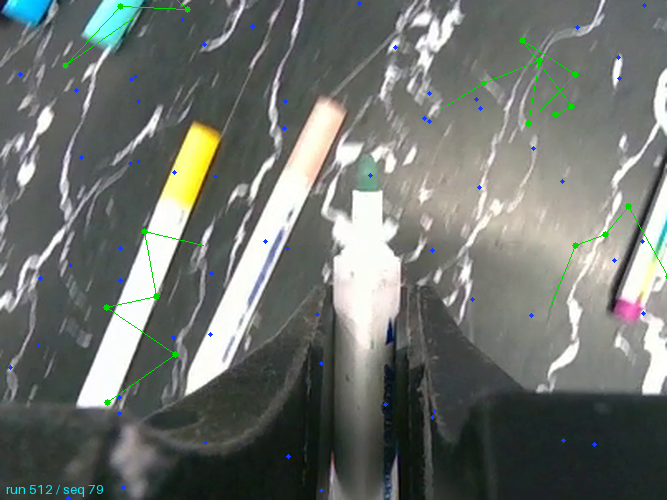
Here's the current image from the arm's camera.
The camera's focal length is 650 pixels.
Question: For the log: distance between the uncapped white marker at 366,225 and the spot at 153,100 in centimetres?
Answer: Approximately 15.9 cm.

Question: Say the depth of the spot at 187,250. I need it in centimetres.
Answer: I'd estimate 26.4 cm.

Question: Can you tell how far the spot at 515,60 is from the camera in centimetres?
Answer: Maybe 24.2 cm.

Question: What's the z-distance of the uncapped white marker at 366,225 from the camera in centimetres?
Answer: Its depth is about 13.9 cm.

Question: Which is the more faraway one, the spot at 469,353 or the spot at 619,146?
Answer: The spot at 619,146, it's more distant.

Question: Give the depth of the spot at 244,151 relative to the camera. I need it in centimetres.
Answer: Roughly 26.0 cm from the viewpoint.

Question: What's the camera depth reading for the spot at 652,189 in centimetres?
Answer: The camera is 23.4 cm from the spot at 652,189.

